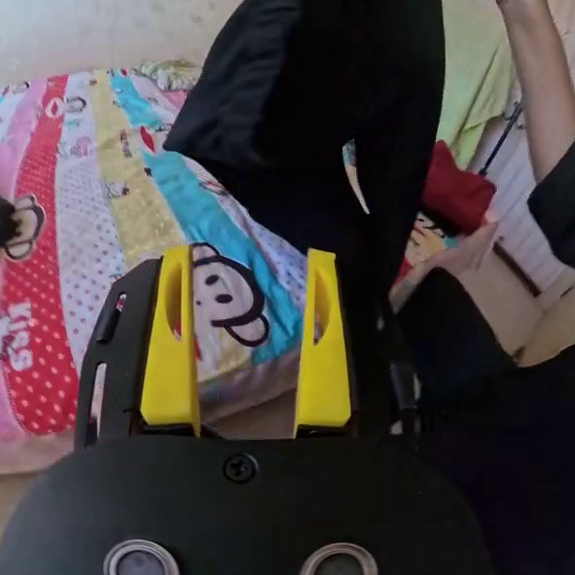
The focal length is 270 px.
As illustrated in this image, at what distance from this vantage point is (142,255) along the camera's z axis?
472mm

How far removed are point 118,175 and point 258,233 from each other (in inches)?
16.63

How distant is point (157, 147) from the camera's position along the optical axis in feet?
2.398

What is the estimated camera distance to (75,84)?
0.922 m

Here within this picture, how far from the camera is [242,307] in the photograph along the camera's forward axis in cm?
49.3

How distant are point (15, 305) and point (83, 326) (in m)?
0.159

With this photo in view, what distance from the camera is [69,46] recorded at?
2.835 feet

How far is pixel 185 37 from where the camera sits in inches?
47.98

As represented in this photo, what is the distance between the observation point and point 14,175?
49.4 centimetres

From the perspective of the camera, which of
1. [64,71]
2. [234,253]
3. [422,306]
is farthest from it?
[64,71]

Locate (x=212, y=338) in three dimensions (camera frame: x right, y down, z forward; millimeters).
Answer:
(-123, 86, 442)

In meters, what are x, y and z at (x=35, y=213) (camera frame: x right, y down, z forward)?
(-0.597, -0.161, 0.458)

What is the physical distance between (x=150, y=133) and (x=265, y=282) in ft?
2.318

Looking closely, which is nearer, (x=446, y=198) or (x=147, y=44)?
(x=446, y=198)

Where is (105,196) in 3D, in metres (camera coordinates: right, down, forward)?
(-0.440, -0.215, 0.545)

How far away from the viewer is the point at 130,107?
0.863 metres

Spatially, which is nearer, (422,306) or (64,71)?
(422,306)

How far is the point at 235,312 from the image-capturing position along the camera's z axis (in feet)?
1.579

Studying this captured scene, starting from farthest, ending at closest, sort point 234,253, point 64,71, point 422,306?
1. point 64,71
2. point 422,306
3. point 234,253

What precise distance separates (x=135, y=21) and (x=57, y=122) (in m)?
1.012

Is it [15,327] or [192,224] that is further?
[192,224]

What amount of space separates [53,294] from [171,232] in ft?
0.898

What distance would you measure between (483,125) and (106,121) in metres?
2.653
